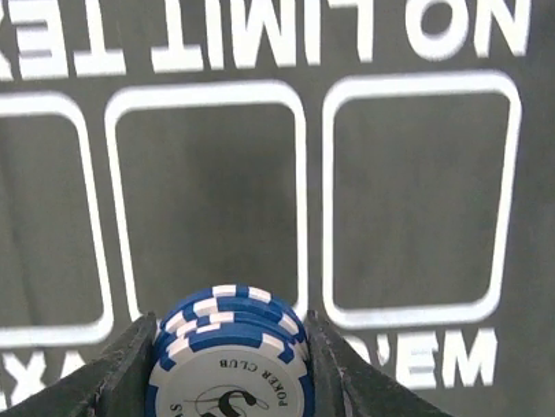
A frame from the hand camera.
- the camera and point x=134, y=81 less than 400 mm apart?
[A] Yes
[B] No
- [A] Yes
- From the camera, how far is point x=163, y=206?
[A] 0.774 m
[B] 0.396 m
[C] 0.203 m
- [C] 0.203 m
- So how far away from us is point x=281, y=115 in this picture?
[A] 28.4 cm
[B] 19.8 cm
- [B] 19.8 cm
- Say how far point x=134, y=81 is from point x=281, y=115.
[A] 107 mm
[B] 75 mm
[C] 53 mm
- [C] 53 mm
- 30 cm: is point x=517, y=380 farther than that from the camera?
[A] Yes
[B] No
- [B] No
